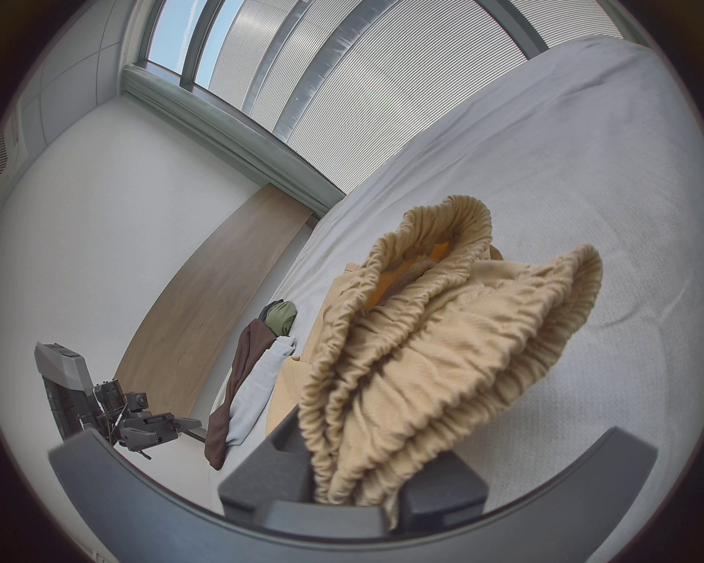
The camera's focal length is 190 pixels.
Operator: How far off is point (x=199, y=203) from whoever took this picture?
a. 928 mm
b. 1478 mm
Robot: a
Operator: Check if point (x=395, y=198) is closer to camera than point (x=233, y=314).
a. No
b. Yes
Robot: b
Operator: Where along the depth axis is point (x=258, y=153), counting from the camera?
a. 495 mm
b. 978 mm
Robot: b
Operator: Estimate how far from the lens point (x=238, y=124) is.
a. 390 mm
b. 855 mm
c. 178 mm
d. 1876 mm
Robot: b
Operator: What depth would a depth sensor at the camera report for point (x=265, y=183)?
a. 1185 mm
b. 417 mm
c. 703 mm
Robot: a
Operator: How far does point (x=206, y=294) lie from the point of view of this shot?
a. 780 mm
b. 1573 mm
Robot: a
